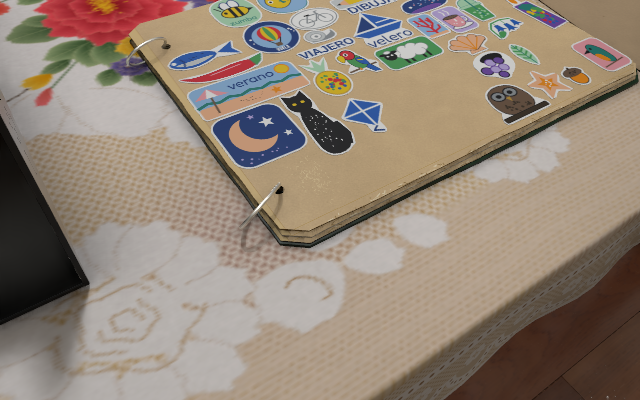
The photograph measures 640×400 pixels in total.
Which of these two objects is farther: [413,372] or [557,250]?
[557,250]

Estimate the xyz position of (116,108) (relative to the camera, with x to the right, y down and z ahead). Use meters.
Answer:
(-0.140, -0.063, 0.363)

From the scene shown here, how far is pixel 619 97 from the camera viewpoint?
401 millimetres

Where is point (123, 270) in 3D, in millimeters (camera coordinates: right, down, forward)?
(-104, 37, 280)

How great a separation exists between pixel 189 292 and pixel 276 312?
0.153 feet

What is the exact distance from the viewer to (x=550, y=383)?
3.415ft

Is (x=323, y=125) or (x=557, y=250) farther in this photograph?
(x=323, y=125)

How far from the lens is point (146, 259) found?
0.285 metres

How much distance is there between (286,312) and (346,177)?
0.095 meters

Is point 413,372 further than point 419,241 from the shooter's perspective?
No

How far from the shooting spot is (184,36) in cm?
41.1

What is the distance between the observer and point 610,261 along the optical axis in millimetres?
378

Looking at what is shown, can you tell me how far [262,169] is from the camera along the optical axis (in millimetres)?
323

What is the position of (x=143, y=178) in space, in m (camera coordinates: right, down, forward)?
(-0.108, -0.013, 0.323)

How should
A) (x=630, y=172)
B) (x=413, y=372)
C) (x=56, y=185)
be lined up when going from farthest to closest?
(x=630, y=172)
(x=56, y=185)
(x=413, y=372)

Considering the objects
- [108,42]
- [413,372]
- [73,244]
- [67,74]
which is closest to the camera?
[413,372]

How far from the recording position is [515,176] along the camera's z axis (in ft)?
1.117

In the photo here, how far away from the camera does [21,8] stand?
43.8 cm

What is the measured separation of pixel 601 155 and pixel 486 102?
3.32 inches

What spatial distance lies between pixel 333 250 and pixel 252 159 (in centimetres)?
8.0

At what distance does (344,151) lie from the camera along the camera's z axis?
1.104 feet

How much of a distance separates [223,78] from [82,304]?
0.187m

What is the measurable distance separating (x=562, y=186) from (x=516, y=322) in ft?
0.300
